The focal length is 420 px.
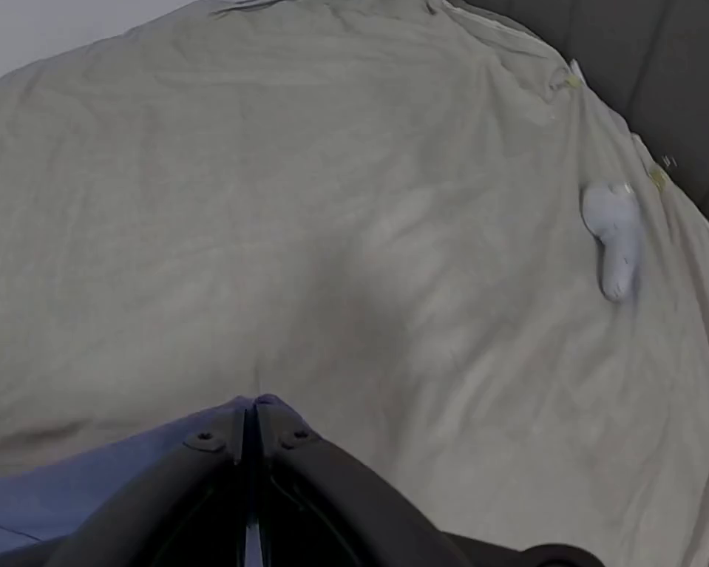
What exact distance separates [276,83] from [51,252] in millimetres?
370

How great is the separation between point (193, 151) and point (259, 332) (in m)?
0.253

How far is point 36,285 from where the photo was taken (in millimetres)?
343

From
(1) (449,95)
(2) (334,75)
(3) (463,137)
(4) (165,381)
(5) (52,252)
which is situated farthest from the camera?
(2) (334,75)

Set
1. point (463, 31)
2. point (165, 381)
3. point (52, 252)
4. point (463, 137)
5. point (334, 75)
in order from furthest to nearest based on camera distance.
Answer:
point (463, 31)
point (334, 75)
point (463, 137)
point (52, 252)
point (165, 381)

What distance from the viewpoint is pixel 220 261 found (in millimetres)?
370

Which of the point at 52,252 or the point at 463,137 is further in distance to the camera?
the point at 463,137

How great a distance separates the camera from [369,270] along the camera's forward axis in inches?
14.46

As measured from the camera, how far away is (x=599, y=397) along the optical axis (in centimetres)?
31.4

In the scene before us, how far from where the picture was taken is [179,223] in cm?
39.2

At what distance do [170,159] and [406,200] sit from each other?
27.7cm

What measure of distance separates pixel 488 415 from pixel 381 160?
27.5cm

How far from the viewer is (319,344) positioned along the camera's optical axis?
33.4 cm

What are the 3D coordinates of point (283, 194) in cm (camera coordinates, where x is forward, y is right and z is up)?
(41.3, -7.0, 8.9)

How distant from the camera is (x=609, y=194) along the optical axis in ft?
1.241

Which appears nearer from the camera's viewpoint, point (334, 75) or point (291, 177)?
point (291, 177)

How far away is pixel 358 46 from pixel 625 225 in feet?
1.515

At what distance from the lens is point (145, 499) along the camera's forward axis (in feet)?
0.206

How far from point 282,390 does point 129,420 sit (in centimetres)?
12.5

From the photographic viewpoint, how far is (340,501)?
0.070m

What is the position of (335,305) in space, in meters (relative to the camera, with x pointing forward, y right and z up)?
(0.350, -0.016, -0.018)

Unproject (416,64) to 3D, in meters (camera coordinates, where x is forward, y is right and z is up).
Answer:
(0.546, 0.100, 0.305)

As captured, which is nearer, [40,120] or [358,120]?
[358,120]
